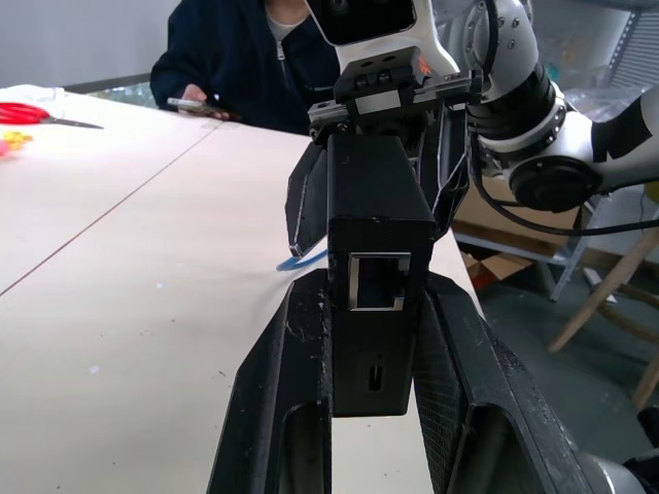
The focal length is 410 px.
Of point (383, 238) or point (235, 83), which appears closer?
point (383, 238)

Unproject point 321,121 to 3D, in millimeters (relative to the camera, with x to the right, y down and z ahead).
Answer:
(-2, -53, 167)

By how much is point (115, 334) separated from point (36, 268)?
11.0cm

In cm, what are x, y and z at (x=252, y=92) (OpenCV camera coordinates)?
(-16.8, -35.8, 91.4)

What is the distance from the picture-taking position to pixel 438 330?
0.073m

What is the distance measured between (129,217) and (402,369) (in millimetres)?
397

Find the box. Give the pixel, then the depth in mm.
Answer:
(377, 257), 80 mm

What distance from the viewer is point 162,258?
0.365 metres

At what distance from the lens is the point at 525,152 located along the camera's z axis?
0.304m

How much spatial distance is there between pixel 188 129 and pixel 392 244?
0.723 meters

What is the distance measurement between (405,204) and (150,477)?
0.203 m

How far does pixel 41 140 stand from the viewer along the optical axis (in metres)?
0.552

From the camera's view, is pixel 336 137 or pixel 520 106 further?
pixel 520 106

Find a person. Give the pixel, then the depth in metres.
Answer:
(246,53), 0.882 metres

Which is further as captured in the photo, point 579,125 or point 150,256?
point 150,256

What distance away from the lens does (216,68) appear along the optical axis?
906mm

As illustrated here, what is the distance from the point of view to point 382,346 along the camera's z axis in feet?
0.288

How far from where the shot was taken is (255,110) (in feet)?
3.045

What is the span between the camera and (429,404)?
0.252ft
